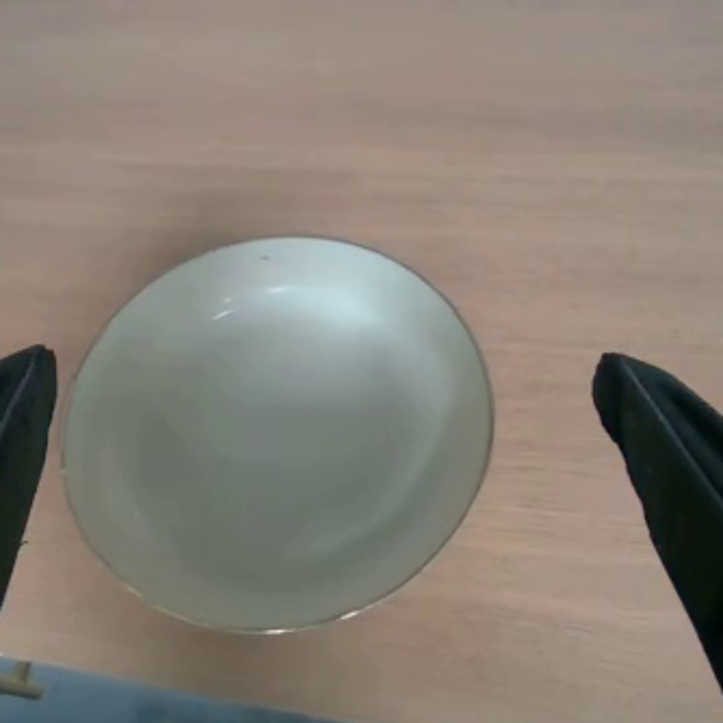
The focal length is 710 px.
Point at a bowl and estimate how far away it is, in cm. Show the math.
Location: (278, 429)
Edge pixels: (125, 584), (425, 284)
Size in the image = sqrt((425 - 125)^2 + (584 - 284)^2) = 424 px
Actual size: about 14.0 cm
Distance from the camera = focal length * actual size / size in the image = 710 * 14.0 / 424 = 23.4 cm
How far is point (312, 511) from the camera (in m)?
0.22
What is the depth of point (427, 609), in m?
0.20
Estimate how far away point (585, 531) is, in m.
0.21
